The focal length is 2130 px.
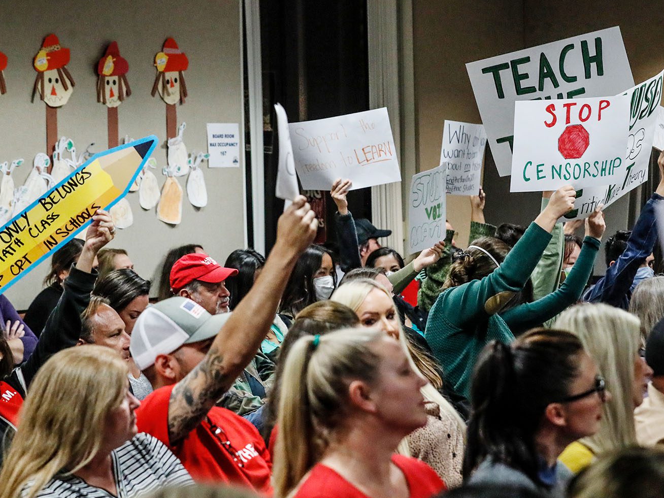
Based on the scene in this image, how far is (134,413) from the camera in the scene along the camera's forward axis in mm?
5032

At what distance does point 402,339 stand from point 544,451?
6.52ft

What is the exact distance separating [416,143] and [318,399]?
45.6 feet

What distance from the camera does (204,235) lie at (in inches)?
625

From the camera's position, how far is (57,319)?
7156mm

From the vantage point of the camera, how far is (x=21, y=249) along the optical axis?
713 cm

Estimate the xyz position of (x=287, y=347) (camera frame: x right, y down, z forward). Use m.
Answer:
(-0.12, 0.27, 5.82)

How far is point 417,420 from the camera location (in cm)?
426

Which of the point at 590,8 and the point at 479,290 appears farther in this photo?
the point at 590,8

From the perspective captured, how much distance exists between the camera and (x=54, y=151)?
1421 centimetres

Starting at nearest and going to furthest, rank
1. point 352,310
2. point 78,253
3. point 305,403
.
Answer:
1. point 305,403
2. point 352,310
3. point 78,253

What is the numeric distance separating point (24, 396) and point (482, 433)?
3127mm

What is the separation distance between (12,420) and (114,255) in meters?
4.82

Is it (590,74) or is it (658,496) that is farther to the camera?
(590,74)

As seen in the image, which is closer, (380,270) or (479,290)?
(479,290)

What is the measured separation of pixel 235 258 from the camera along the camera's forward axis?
10934 millimetres

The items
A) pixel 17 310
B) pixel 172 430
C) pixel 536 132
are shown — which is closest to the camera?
pixel 172 430

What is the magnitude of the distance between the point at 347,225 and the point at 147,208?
4.67 meters

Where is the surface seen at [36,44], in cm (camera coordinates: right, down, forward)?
(-196, -135, 1414)

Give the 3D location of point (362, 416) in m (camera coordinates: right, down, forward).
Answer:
(0.06, 0.33, 4.24)

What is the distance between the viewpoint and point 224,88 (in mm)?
16012

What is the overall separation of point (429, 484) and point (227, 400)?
2.68 meters

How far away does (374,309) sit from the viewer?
6.74 meters
